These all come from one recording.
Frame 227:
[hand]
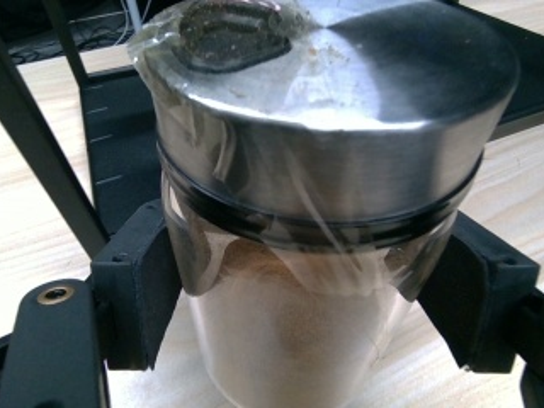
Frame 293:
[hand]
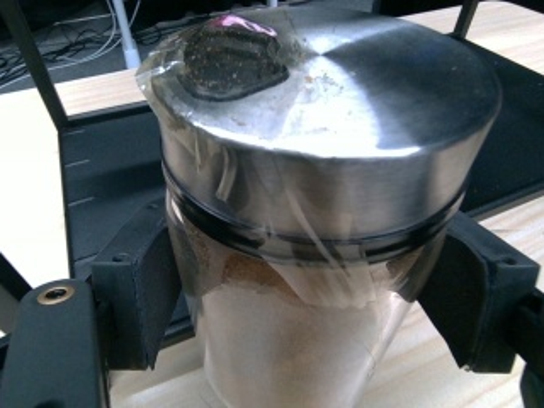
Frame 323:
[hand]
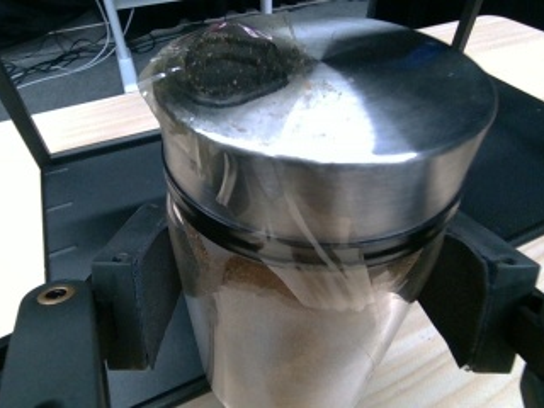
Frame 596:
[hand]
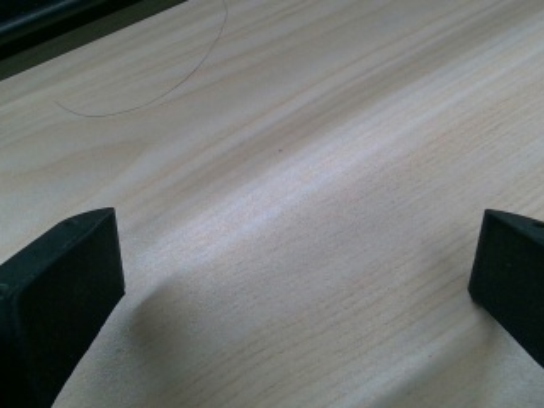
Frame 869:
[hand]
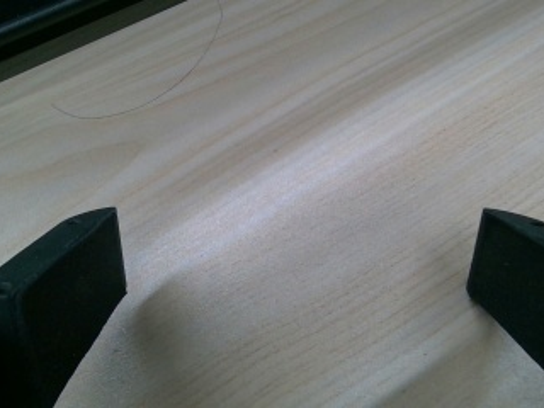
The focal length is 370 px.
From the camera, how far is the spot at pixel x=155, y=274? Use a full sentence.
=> Along the camera's viewing axis, the spot at pixel x=155, y=274 is 12.9 cm out.
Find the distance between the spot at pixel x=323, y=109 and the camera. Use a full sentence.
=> From the viewpoint of this photo, the spot at pixel x=323, y=109 is 15.9 cm away.
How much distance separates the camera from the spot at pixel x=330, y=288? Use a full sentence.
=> In this image, the depth of the spot at pixel x=330, y=288 is roughly 12.4 cm.
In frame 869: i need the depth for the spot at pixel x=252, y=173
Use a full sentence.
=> The spot at pixel x=252, y=173 sits 14.6 cm from the camera.
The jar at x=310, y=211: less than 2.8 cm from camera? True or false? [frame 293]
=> False.
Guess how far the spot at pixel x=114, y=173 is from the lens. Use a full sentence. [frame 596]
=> In camera coordinates, the spot at pixel x=114, y=173 has a depth of 14.8 cm.
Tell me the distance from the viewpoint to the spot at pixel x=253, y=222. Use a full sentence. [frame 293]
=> The camera's distance to the spot at pixel x=253, y=222 comes out to 5.8 cm.
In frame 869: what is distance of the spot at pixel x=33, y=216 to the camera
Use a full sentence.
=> The distance from the camera to the spot at pixel x=33, y=216 is 14.1 cm.
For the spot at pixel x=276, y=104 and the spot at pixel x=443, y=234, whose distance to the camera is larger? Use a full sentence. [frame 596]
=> Between the spot at pixel x=276, y=104 and the spot at pixel x=443, y=234, the object deeper in the scene is the spot at pixel x=276, y=104.
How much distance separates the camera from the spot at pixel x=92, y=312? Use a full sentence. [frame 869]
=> The camera is separated from the spot at pixel x=92, y=312 by 8.0 cm.
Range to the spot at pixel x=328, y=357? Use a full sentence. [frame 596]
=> From where the picture was taken, the spot at pixel x=328, y=357 is about 11.4 cm away.
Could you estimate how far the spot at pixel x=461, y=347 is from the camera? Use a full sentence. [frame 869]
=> The depth of the spot at pixel x=461, y=347 is 11.3 cm.
